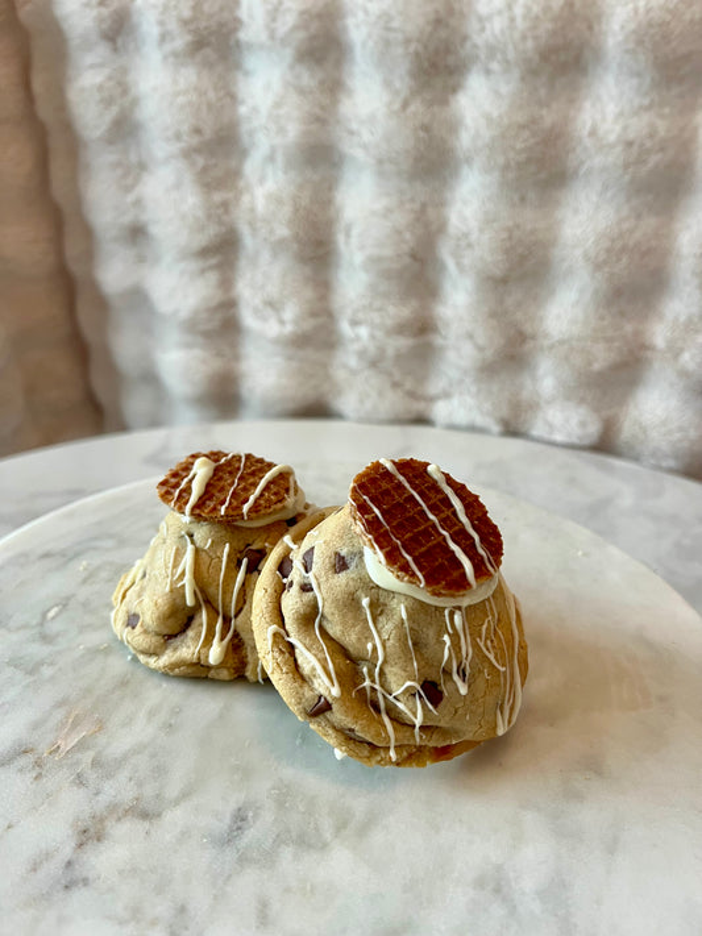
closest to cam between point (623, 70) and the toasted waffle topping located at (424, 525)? the toasted waffle topping located at (424, 525)
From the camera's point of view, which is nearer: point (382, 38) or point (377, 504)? point (377, 504)
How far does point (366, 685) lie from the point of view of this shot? 14.7 inches
